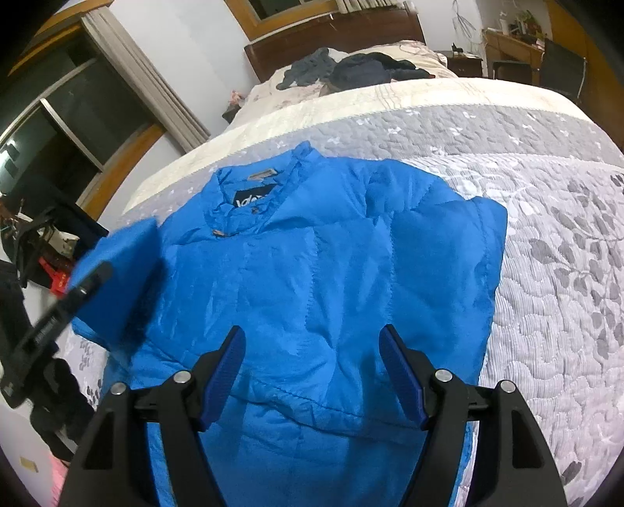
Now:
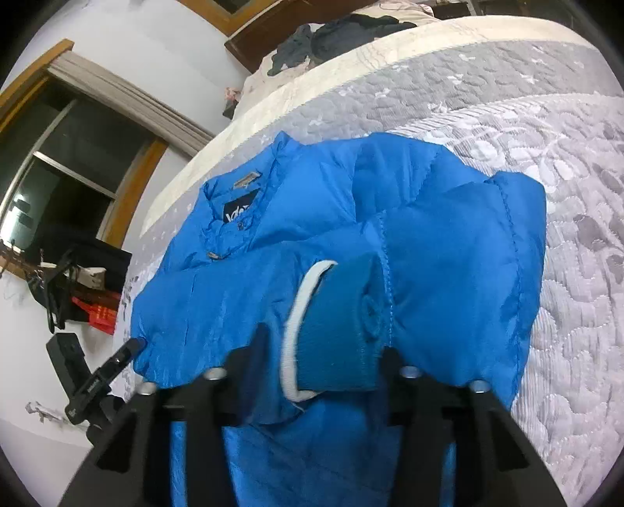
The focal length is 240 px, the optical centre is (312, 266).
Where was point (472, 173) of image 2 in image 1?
[457, 196]
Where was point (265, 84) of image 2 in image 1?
[271, 96]
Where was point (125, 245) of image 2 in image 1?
[102, 219]
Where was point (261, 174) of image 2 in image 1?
[280, 172]
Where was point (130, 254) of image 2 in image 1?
[104, 229]
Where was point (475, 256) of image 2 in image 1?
[458, 240]
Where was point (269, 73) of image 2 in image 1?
[278, 87]
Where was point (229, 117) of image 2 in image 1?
[228, 120]
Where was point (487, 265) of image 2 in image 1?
[466, 246]
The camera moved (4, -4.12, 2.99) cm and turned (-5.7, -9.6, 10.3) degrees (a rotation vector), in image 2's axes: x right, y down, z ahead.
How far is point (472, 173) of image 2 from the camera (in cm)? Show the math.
In image 1: (457, 196)
Lens distortion: too large to triangulate
Depth by eye ≈ 10.6 cm
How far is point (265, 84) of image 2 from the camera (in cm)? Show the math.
In image 1: (271, 96)
Lens distortion: too large to triangulate
Depth by eye ≈ 150.7 cm
